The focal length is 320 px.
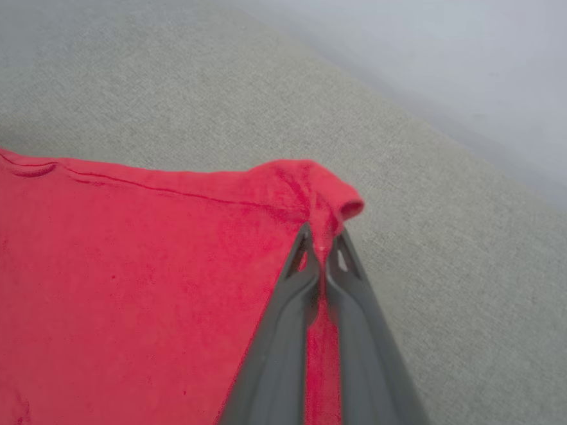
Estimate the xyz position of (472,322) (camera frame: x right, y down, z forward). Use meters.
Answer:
(0.142, 0.083, 0.219)

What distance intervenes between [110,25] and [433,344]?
1.436 ft

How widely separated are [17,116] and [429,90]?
19.59 inches

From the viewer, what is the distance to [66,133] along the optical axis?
28.1cm

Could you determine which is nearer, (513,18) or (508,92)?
(513,18)

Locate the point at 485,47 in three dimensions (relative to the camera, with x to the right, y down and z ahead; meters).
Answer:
(0.255, -0.210, 0.365)

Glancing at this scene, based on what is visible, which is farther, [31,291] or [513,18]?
[513,18]

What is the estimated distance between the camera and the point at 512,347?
8.36 inches

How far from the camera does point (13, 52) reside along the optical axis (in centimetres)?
32.5

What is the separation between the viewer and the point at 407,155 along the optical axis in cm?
29.1

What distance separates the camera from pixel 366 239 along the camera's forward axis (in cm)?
24.4

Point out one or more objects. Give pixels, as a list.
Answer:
- garment [320,196]

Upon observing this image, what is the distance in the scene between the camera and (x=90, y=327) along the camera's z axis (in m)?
0.20

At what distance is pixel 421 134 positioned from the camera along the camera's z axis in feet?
1.02

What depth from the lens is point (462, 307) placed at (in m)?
0.22

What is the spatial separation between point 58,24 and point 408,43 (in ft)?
1.41

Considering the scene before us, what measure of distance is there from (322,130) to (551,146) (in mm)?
347

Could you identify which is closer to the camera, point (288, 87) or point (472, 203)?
point (472, 203)
